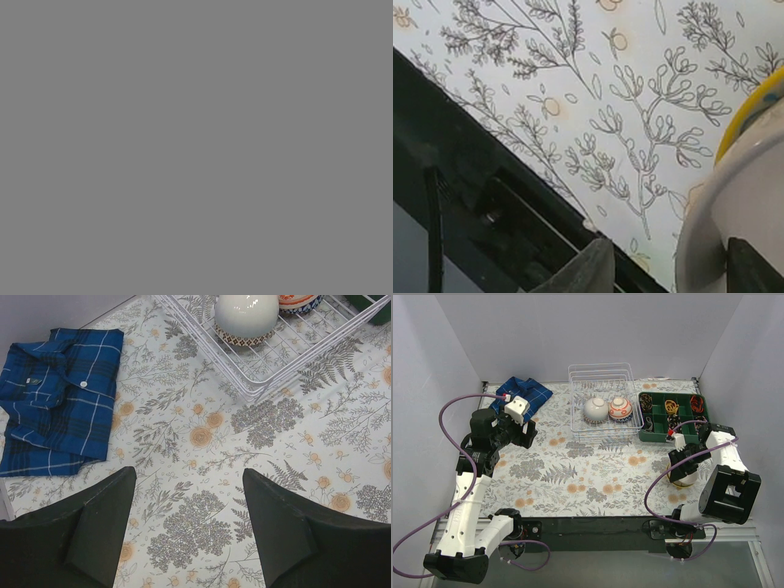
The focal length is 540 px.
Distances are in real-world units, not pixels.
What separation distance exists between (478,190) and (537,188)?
0.048 metres

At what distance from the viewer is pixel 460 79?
0.959 ft

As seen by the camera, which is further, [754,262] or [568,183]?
[568,183]

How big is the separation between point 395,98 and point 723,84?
8.27 inches

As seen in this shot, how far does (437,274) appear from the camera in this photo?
275mm

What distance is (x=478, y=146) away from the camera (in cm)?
31.2

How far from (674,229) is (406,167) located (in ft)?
0.632

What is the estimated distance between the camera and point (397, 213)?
0.401m

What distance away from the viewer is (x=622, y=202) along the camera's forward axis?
0.873ft

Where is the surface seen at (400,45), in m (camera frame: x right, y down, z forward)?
(-0.099, -0.053, 0.307)

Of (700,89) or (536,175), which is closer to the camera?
(700,89)

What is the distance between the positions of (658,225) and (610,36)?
0.094 metres

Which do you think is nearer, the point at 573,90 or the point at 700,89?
the point at 700,89

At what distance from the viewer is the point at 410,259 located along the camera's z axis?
42.7 centimetres

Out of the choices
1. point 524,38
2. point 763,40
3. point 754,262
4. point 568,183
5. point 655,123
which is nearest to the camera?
point 754,262

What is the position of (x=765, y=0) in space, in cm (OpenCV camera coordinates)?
(6.1, -5.0, 18.1)

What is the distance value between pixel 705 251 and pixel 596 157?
0.129 meters

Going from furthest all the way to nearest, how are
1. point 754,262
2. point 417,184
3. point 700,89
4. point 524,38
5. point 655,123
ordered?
point 417,184 → point 524,38 → point 655,123 → point 700,89 → point 754,262

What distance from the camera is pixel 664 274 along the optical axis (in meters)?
0.274

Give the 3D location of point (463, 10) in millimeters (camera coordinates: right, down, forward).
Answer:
(-58, -64, 268)

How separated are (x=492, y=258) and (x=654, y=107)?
0.180 m

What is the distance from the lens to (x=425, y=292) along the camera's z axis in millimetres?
442

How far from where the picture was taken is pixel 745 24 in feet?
0.619
